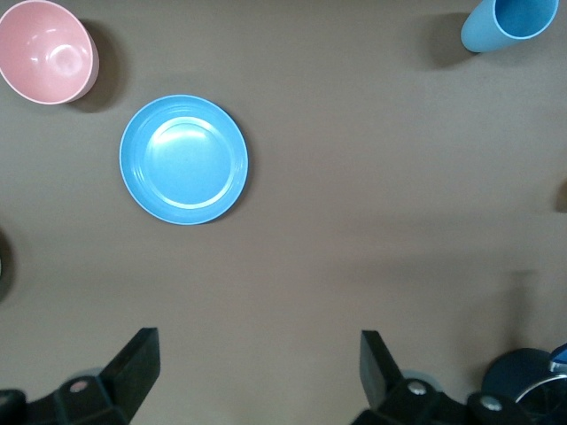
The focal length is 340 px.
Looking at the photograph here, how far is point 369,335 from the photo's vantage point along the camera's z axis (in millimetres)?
141

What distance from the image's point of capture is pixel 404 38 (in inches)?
20.17

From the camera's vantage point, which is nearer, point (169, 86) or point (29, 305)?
point (169, 86)

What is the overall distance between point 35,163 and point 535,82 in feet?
2.620

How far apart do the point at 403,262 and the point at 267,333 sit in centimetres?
26.3

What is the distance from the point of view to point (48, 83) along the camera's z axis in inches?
20.10

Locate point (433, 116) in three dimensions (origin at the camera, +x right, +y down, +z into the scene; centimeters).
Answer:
(23.1, -15.2, 53.2)

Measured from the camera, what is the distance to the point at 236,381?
0.618 metres

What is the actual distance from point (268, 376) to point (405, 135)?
47.8 cm

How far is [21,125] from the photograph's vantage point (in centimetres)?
53.8

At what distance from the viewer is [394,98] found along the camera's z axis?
528mm

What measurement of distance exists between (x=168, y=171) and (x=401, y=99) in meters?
0.382

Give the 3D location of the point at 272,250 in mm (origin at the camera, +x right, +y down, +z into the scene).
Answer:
(-22, 60, 572)

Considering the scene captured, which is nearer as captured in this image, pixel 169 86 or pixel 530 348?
pixel 169 86

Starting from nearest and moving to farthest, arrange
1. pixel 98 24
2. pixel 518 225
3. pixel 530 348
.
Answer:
pixel 98 24 → pixel 518 225 → pixel 530 348

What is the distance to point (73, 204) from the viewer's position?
56.1cm

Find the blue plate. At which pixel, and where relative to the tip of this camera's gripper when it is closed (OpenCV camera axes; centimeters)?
(183, 159), offset (-15.1, -14.6, 37.9)

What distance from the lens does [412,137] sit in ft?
1.766
